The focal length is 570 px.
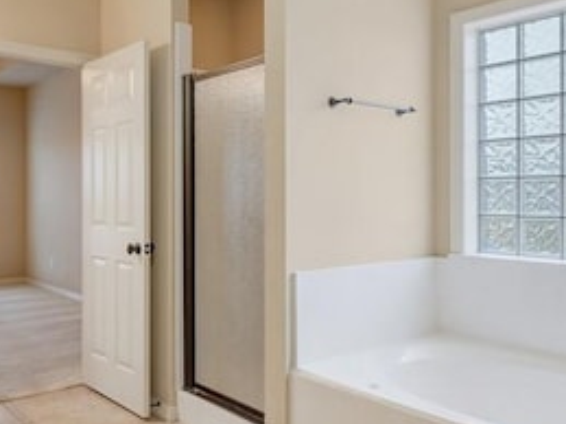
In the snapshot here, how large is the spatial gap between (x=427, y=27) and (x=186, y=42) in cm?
125

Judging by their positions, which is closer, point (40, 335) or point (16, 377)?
point (16, 377)

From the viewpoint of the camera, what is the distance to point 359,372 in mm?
2412

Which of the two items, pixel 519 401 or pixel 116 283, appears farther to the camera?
pixel 116 283

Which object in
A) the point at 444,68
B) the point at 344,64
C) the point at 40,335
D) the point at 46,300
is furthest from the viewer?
the point at 46,300

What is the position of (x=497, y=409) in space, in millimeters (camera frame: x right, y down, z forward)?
(892, 854, 2633)

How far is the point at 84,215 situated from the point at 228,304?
1213 millimetres

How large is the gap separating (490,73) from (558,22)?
353 millimetres

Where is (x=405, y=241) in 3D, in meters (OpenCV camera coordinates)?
(0.58, 0.15, 2.97)

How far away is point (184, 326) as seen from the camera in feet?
9.81

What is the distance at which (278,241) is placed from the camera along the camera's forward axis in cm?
237

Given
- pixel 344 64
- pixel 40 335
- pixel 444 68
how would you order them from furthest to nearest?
pixel 40 335 → pixel 444 68 → pixel 344 64

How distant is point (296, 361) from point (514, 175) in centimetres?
147

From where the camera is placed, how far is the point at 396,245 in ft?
9.56

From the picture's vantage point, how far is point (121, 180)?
3.06m

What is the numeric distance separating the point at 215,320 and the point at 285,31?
4.69 ft

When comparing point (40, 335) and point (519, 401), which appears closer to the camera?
point (519, 401)

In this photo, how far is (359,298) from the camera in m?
2.66

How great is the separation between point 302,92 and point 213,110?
0.63 meters

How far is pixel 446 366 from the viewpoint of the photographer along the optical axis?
2.72m

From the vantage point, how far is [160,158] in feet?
9.93

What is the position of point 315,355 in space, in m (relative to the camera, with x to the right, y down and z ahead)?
(0.12, 0.61, 2.46)

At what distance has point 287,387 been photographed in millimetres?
2365
